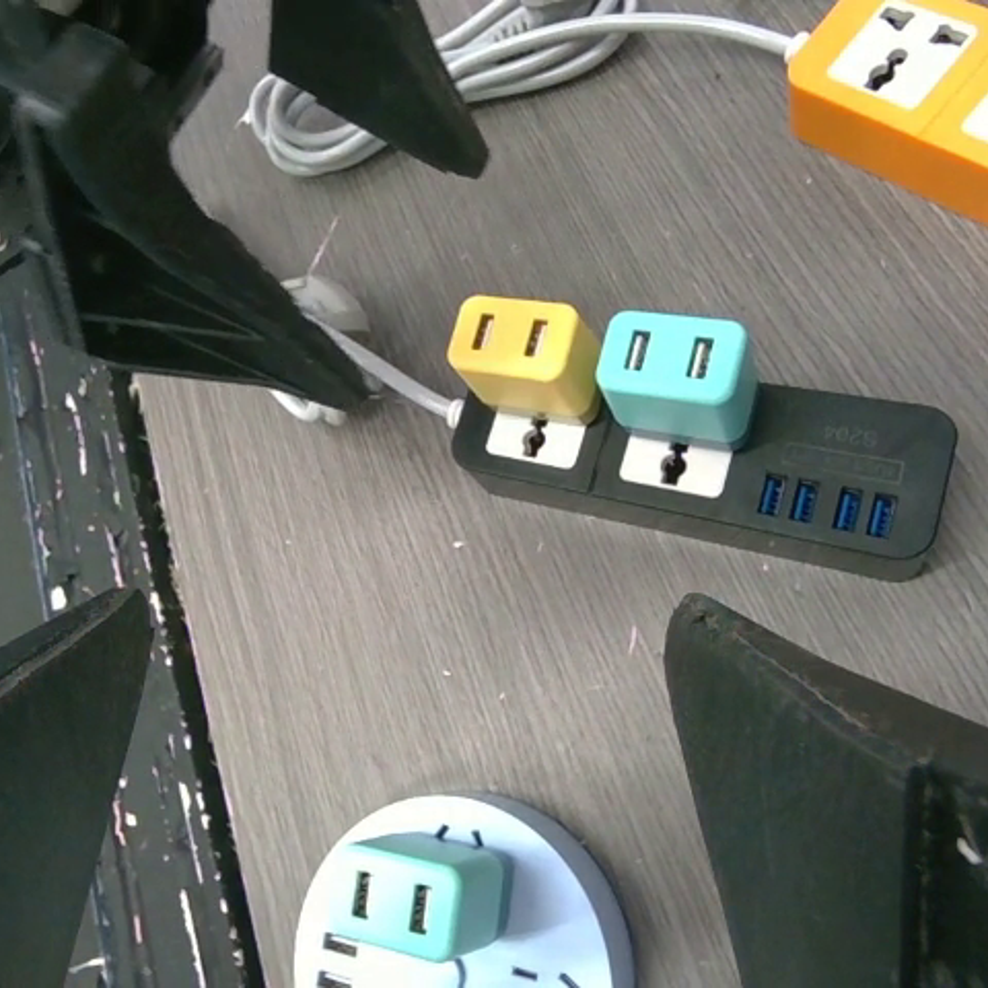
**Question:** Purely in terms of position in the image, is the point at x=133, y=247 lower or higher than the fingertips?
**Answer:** Higher.

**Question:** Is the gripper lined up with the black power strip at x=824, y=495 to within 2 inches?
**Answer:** Nope.

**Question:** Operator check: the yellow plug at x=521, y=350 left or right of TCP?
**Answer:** Right.

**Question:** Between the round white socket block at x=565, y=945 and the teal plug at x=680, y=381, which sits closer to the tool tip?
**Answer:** The teal plug.

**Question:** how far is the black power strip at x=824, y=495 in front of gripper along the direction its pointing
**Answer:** 3.6 inches.

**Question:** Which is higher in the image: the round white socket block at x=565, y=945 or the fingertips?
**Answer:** The fingertips.

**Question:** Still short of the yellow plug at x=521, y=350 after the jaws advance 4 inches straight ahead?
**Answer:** Yep.

